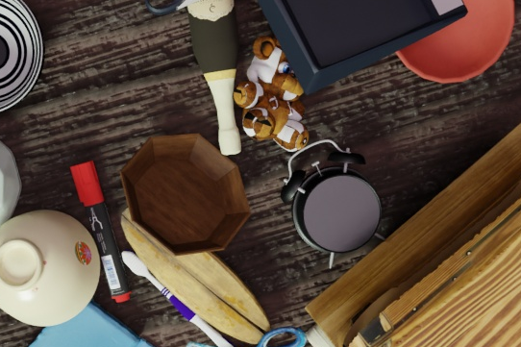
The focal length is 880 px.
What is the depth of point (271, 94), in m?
0.81
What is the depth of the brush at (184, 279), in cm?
89.2
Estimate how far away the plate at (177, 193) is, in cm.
86.0
